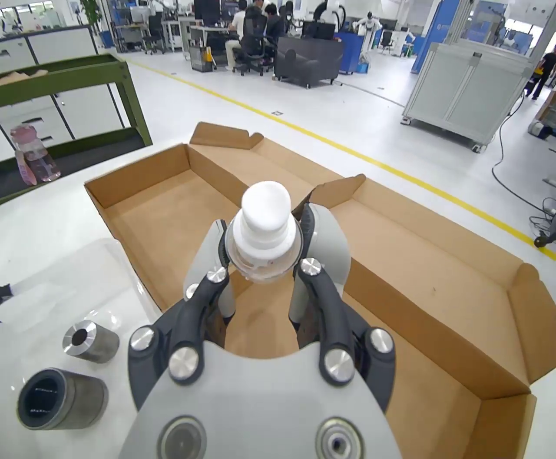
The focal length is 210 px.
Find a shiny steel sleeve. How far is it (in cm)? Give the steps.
Location: (90, 340)
Endpoints: (65, 333), (118, 349)
Span in pixels = √((118 - 65)² + (349 - 333)²) = 55 px
Physical span ≈ 6.0 cm
Distance = focal length × physical span / span in pixels = 210 × 6.0 / 55 = 22.9 cm
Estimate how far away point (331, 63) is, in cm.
340.5
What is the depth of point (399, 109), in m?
3.030
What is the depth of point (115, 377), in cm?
23.5
